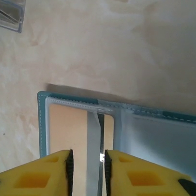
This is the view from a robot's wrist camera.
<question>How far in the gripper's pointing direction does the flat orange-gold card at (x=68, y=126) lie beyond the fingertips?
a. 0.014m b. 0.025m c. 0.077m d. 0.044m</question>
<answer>d.</answer>
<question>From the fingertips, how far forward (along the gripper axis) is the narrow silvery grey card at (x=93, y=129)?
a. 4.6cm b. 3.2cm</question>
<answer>b.</answer>
